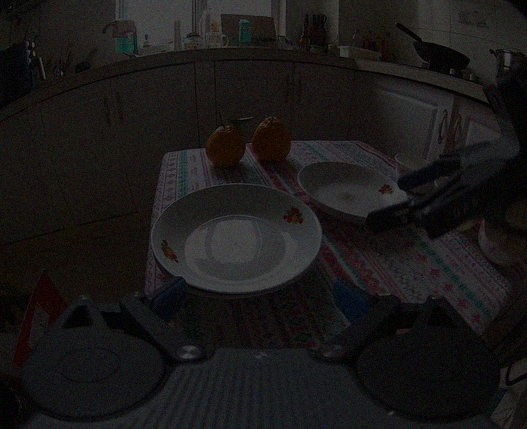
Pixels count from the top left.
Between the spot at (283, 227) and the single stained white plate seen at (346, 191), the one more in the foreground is the spot at (283, 227).
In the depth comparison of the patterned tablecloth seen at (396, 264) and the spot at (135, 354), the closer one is the spot at (135, 354).
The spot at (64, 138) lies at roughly 80.0 centimeters from the camera.
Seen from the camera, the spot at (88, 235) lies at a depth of 110.1 centimeters.
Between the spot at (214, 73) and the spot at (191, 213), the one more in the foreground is the spot at (191, 213).
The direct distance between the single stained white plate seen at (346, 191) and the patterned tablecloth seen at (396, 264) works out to 17.8 centimeters.
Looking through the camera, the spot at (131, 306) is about 8.6 centimeters away.
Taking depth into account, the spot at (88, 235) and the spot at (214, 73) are 104.3 centimeters apart.
